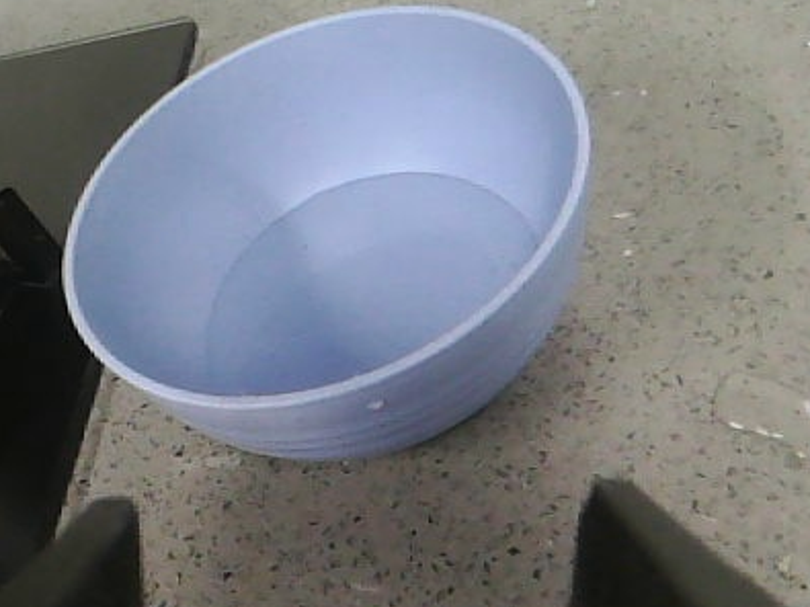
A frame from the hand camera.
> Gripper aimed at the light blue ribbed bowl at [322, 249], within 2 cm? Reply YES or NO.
NO
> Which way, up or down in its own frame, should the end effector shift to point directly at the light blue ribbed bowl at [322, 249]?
down
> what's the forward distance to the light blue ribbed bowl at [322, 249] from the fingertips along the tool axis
approx. 225 mm
